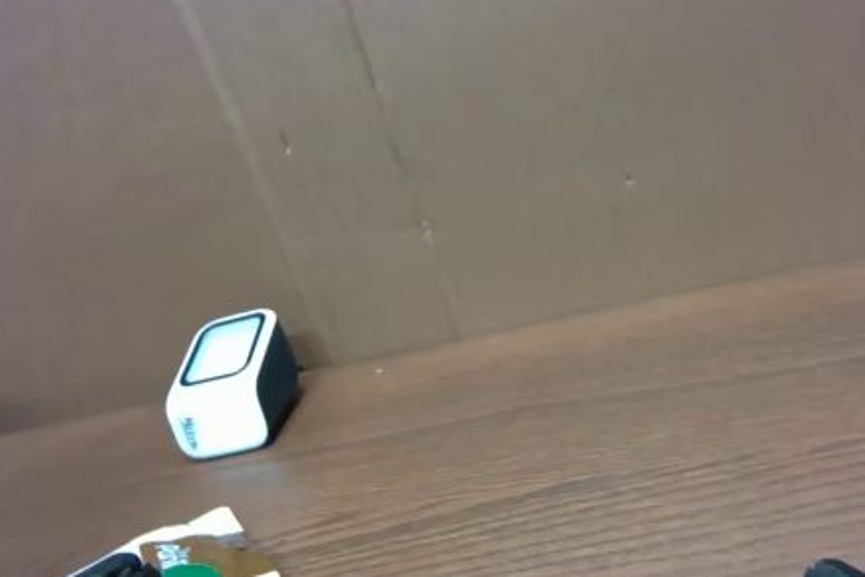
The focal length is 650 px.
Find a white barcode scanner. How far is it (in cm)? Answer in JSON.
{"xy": [231, 396], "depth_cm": 54.7}
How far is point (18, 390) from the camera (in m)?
0.80
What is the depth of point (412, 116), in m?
0.57
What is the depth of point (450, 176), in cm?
59.0
